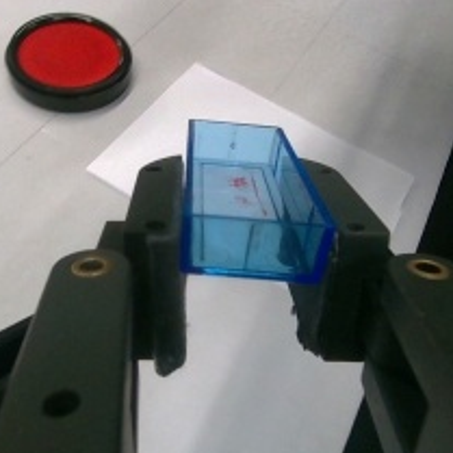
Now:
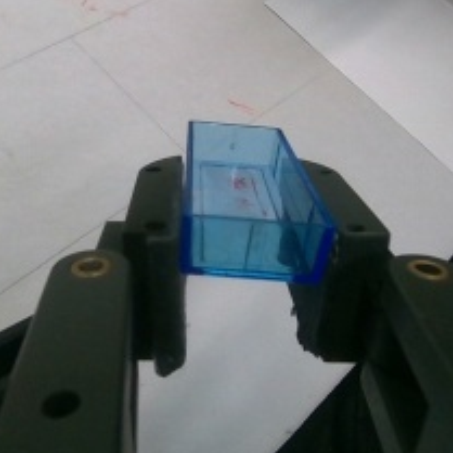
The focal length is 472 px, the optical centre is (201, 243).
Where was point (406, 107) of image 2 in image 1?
hidden
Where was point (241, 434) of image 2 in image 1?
out of view
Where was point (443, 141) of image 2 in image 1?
hidden
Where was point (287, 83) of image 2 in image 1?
hidden
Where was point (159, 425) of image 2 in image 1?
out of view
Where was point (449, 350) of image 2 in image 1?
on the gripper
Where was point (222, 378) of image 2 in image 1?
out of view
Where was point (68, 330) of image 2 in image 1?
on the gripper
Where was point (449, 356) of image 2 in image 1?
on the gripper
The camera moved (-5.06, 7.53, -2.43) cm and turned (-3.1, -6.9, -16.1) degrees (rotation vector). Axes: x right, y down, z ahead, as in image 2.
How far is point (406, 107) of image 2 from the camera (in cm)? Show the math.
In image 1: hidden, so can't triangulate
Depth ≈ 24.7 cm
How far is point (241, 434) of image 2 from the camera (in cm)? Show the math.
In image 1: out of view, so can't triangulate
Depth ≈ 16.6 cm
